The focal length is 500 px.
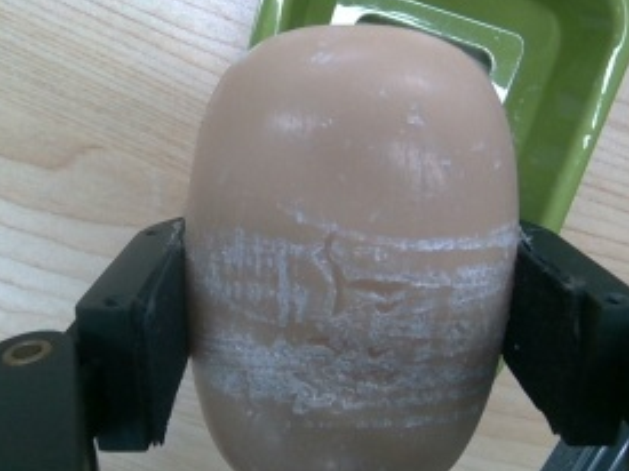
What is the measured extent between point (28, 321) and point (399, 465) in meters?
0.15

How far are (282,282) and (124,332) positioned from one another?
0.075 ft

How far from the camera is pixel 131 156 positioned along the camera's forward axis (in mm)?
157

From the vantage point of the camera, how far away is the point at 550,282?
0.255 ft

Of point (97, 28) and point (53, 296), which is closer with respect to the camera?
point (97, 28)

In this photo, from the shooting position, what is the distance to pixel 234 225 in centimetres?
7.5

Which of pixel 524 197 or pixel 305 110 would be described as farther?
pixel 524 197

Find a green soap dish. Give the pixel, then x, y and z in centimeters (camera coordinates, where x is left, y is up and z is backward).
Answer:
(579, 101), at (-7.2, 3.6, -13.4)

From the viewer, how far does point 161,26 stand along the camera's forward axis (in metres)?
0.15

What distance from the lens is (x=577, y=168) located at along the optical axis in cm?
13.3

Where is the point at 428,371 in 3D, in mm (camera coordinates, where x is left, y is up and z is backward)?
(-18, -22, -79)

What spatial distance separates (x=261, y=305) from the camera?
7.6cm

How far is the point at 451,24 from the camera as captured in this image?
14.7cm

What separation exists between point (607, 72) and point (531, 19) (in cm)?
3.0

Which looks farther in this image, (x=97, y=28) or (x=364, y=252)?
(x=97, y=28)

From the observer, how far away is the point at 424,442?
0.08 meters

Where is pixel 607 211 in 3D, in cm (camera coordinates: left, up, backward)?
(-10.0, 0.8, -17.0)

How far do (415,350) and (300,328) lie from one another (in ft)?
0.06
